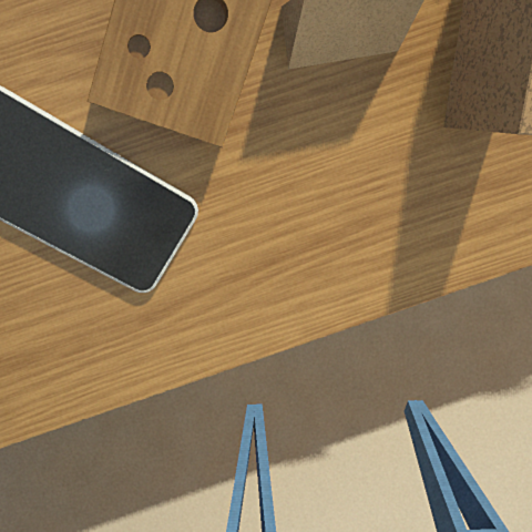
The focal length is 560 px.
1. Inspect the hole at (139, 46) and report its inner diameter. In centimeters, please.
1.3 cm
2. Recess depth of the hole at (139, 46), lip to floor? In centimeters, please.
0.6 cm
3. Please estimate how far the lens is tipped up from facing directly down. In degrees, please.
20 deg
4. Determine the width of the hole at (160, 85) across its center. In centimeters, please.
1.6 cm
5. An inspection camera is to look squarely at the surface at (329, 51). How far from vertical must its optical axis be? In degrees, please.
58 deg
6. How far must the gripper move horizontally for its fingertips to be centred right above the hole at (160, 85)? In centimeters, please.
7.7 cm
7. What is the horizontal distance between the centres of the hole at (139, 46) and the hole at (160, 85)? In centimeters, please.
2.4 cm
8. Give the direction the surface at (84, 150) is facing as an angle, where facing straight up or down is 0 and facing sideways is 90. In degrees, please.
0 deg
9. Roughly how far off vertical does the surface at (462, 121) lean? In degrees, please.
0 deg
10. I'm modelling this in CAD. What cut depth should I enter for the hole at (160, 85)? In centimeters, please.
0.6 cm
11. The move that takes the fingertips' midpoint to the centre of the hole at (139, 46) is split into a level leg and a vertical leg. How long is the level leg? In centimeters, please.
10.1 cm
